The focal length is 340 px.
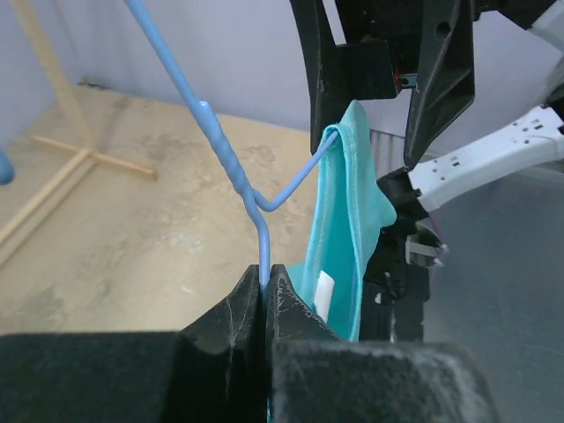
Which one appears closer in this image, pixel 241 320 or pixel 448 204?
pixel 241 320

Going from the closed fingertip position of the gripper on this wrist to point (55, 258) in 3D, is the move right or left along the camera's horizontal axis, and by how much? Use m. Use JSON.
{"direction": "left", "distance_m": 0.374}

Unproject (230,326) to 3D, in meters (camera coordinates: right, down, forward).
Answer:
(-0.013, 0.027, 0.082)

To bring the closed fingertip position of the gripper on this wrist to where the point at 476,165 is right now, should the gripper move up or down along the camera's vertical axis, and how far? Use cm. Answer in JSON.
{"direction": "up", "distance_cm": 9.3}

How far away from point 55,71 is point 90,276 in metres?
0.330

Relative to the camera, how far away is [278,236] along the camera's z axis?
2.064ft

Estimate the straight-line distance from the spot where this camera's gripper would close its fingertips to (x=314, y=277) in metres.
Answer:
0.046

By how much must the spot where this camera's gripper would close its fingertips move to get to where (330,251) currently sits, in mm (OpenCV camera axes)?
(35, -3, 56)

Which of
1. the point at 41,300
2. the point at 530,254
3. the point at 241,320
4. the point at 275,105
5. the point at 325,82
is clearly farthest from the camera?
the point at 275,105

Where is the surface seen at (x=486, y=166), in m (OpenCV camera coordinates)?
(0.274, -0.065, 0.465)

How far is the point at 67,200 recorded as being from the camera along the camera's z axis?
2.068 ft

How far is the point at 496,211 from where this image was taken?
0.709 m

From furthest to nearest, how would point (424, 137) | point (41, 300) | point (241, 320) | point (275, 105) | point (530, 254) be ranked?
point (275, 105)
point (530, 254)
point (41, 300)
point (424, 137)
point (241, 320)

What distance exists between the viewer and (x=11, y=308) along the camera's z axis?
50.7 centimetres

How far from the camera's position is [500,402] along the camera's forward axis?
48.3 cm

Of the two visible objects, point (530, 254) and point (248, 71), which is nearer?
point (530, 254)

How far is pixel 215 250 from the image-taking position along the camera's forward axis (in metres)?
0.600

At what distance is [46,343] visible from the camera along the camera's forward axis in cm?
3.3

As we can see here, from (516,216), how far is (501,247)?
10.2 centimetres

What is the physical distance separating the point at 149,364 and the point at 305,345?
0.049 feet

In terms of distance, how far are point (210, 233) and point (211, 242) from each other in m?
0.021

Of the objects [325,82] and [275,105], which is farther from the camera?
[275,105]

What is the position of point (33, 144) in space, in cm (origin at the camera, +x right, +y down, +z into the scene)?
(-52.8, -14.7, 70.9)

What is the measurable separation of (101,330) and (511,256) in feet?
2.363

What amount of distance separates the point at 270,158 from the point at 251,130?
97 millimetres

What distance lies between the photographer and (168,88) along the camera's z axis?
0.851 metres

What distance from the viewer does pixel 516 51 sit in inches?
24.13
